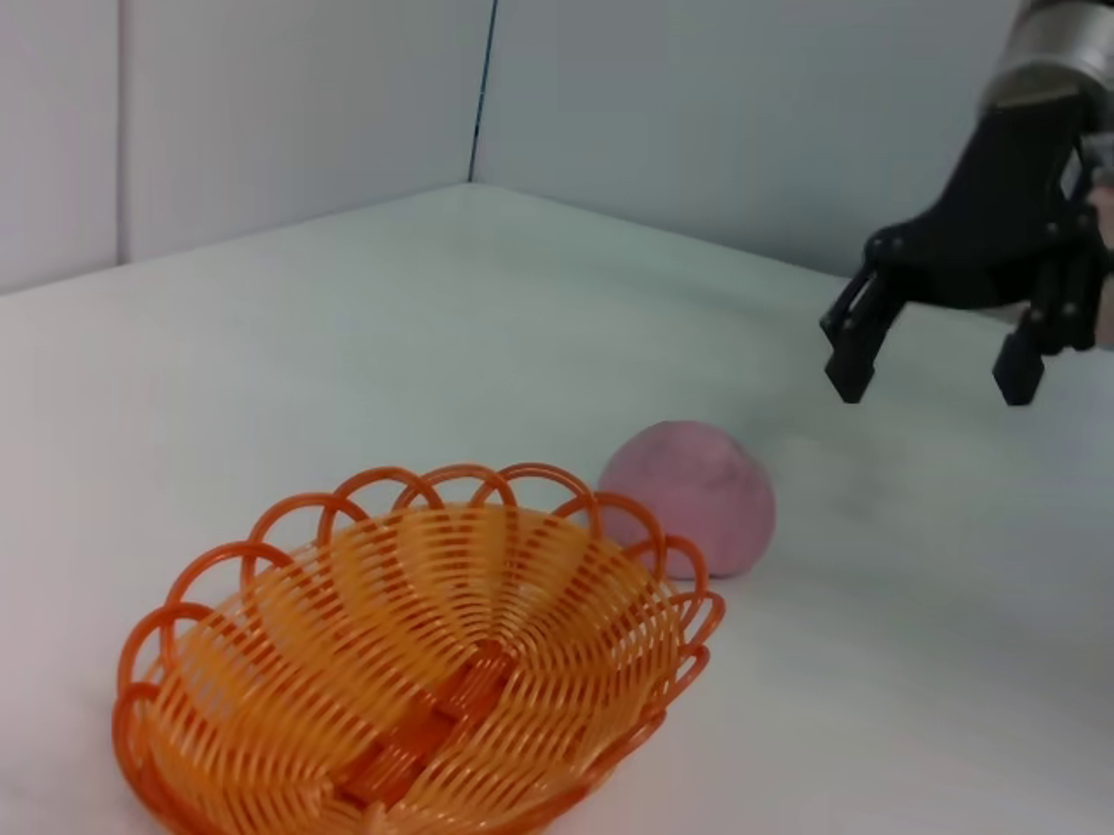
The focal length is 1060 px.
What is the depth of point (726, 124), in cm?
78.0
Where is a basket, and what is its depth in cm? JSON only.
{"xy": [420, 668], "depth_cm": 29.5}
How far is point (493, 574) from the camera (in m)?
0.328
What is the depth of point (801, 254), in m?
0.798
